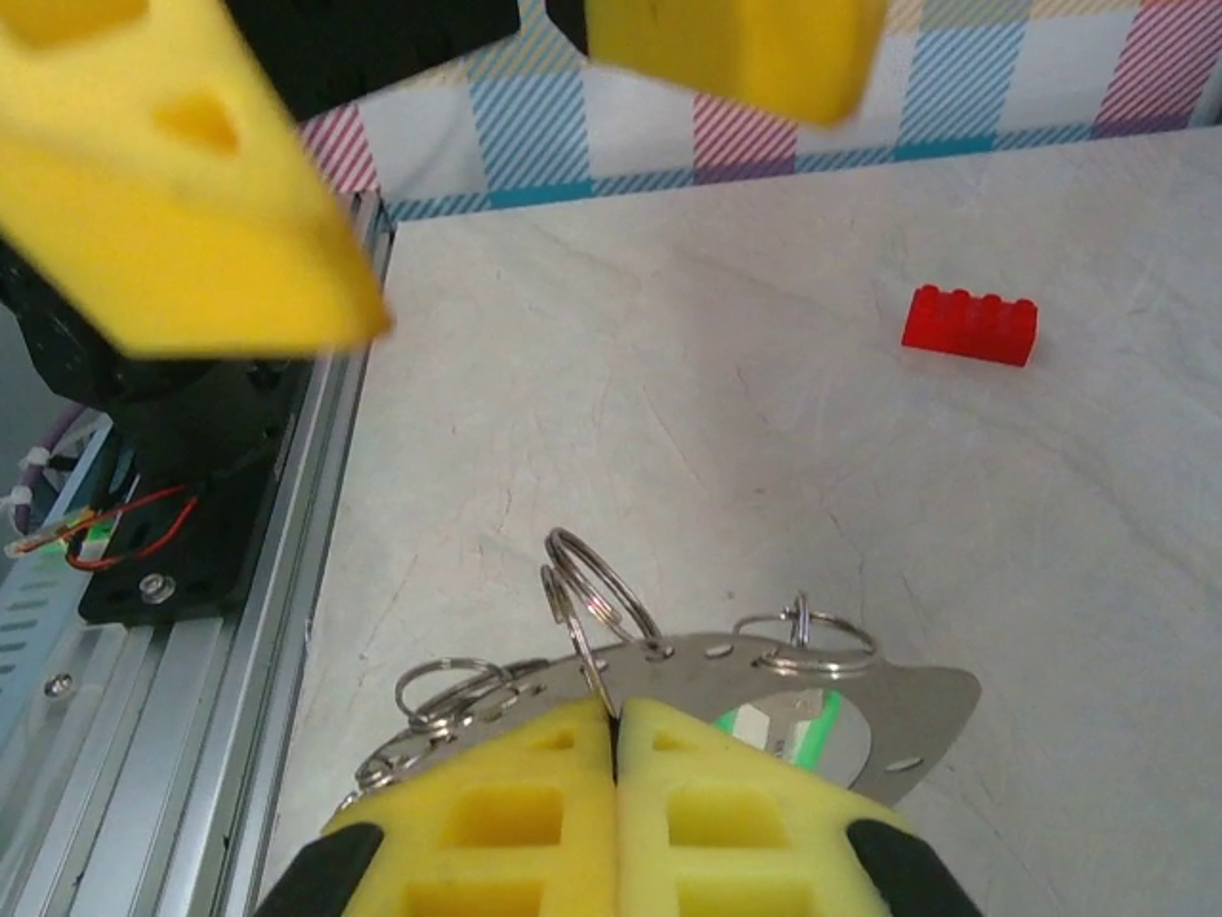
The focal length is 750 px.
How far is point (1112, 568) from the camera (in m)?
0.304
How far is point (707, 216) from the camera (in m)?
0.541
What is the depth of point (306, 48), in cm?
11.5
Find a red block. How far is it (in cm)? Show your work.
Position in the image: (957, 323)
Endpoints: (965, 357), (976, 296)
Size in pixels = sqrt((976 - 965)^2 + (357 - 296)^2) = 62 px
True size ≈ 3.3 cm
Depth = focal length * true size / size in pixels = 750 * 3.3 / 62 = 39.9 cm
